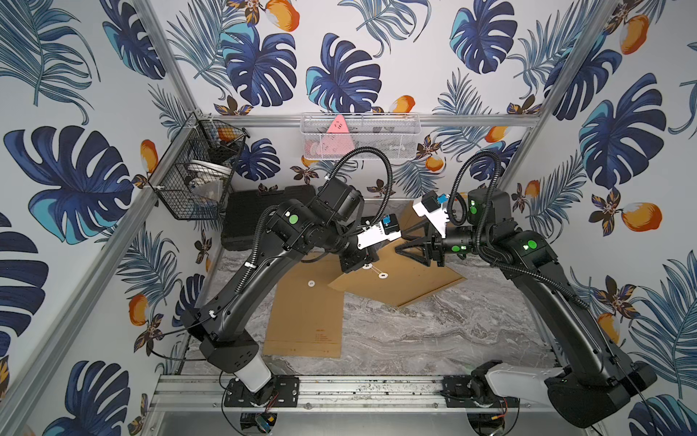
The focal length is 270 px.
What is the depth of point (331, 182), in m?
0.477
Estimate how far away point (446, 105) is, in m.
0.932
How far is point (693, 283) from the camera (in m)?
0.522
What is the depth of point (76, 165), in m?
0.539
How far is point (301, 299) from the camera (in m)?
0.937
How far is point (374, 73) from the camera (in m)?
0.844
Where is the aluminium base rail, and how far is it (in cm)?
(338, 392), 77.3 cm
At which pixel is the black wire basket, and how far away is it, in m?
(188, 184), 0.858 m
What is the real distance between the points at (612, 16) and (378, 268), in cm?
90.0
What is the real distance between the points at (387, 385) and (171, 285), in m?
0.719
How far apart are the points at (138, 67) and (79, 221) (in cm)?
44.1
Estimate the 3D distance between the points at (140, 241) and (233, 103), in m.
0.526
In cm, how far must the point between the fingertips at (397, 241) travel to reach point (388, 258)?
4.7
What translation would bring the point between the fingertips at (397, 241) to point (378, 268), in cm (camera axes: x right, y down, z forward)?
-4.0, 6.8, 4.4
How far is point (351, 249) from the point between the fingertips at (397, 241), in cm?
13.2
